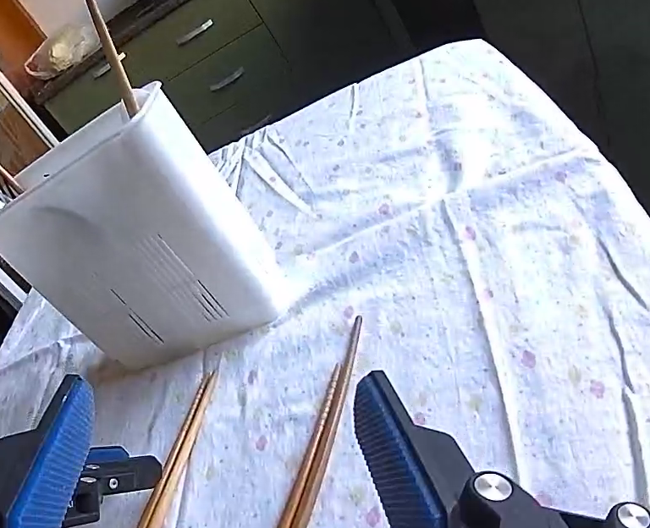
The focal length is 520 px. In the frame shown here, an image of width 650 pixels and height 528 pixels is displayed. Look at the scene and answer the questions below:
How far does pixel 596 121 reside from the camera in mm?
784

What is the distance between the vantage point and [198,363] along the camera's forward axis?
335 mm

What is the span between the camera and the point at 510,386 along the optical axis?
22.7 centimetres

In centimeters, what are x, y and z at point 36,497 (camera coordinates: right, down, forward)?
(-4.8, 4.2, 7.4)

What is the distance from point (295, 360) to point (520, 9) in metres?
0.806

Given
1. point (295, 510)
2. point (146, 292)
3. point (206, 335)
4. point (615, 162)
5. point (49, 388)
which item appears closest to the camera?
point (295, 510)

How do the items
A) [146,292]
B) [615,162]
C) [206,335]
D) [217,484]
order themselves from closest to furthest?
1. [217,484]
2. [146,292]
3. [206,335]
4. [615,162]

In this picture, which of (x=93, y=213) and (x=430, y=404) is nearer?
(x=430, y=404)

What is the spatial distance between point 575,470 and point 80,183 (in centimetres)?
27.3

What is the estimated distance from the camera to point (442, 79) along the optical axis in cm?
45.9

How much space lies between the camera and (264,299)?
0.321 metres

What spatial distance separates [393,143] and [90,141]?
23.5 centimetres

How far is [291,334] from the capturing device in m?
0.318

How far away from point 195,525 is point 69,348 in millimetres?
250

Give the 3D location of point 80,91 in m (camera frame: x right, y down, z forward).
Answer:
(-0.890, -0.654, 1.721)

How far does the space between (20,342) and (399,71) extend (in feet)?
1.616

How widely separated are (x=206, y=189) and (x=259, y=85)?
1.747 m

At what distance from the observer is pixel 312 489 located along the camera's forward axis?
234 mm

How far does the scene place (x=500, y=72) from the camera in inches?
16.50

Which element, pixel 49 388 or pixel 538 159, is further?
pixel 49 388

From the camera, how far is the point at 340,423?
0.258m

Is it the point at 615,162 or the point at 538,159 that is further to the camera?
the point at 615,162

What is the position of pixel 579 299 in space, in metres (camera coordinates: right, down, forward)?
(0.130, 0.017, 0.241)
